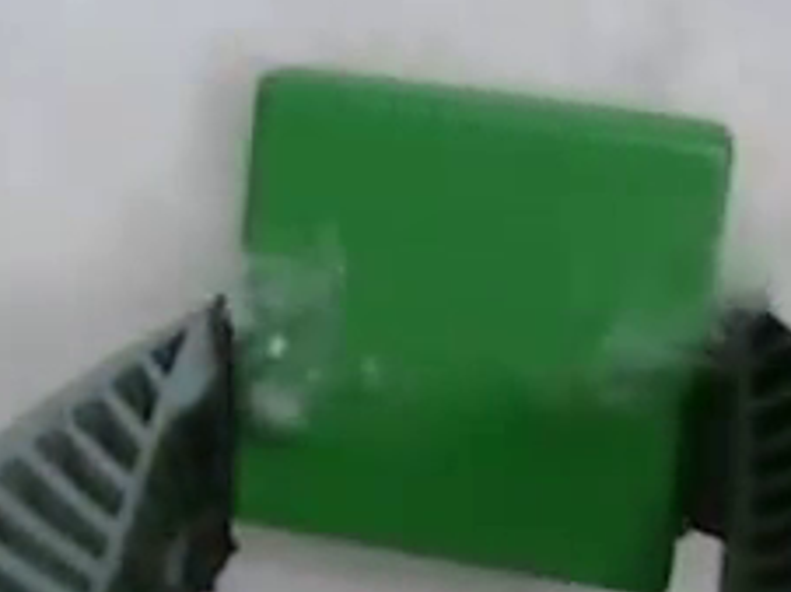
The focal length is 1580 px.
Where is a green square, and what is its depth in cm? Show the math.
Pixel: (488, 281)
Edge pixels: (445, 559), (501, 93)
Size in pixels = √((501 − 445)² + (559 − 93)²) = 469 px
True size ≈ 3.4 cm
Distance from the camera = focal length × true size ÷ size in pixels = 1580 × 3.4 ÷ 469 = 11.5 cm
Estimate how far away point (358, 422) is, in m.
0.116
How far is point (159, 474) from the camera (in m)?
0.101
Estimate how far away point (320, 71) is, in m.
0.126
